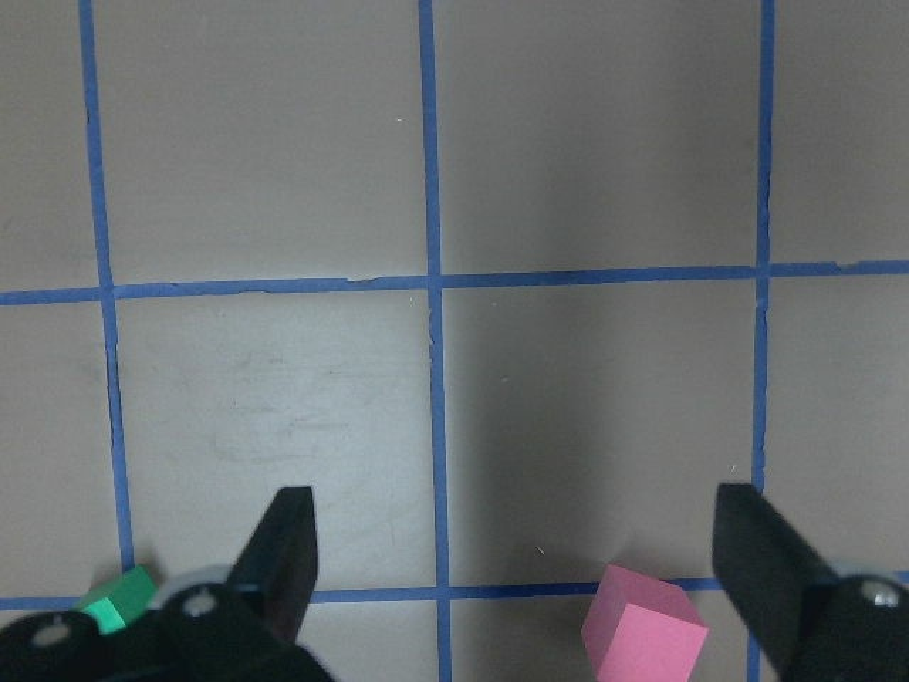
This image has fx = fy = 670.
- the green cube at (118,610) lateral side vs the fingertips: left
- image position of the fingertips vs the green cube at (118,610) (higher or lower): higher
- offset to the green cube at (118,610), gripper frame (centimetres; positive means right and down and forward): (-25, 20, 25)
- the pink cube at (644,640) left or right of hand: right
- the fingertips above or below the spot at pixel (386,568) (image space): above
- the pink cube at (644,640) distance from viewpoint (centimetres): 44
